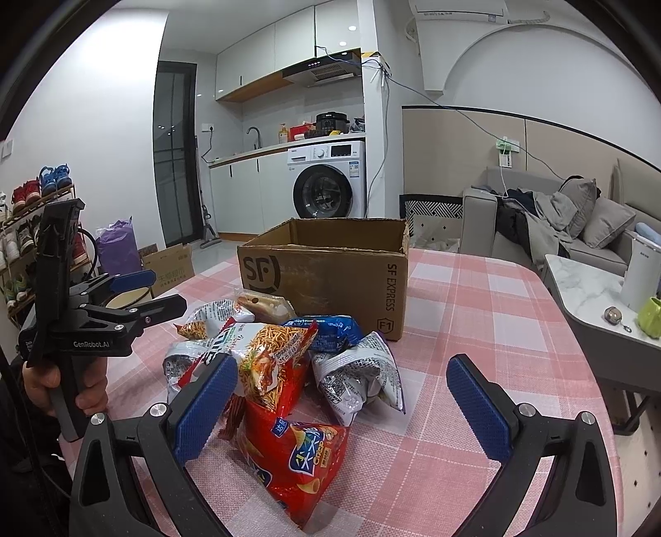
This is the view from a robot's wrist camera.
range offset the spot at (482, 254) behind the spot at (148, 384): 1.19 meters.
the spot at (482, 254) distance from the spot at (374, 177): 0.98 meters.
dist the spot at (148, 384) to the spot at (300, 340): 0.22 meters.
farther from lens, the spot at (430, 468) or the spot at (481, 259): The spot at (481, 259).
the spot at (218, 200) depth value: 2.62 meters.
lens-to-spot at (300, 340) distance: 0.20 meters.
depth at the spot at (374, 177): 1.82 meters.
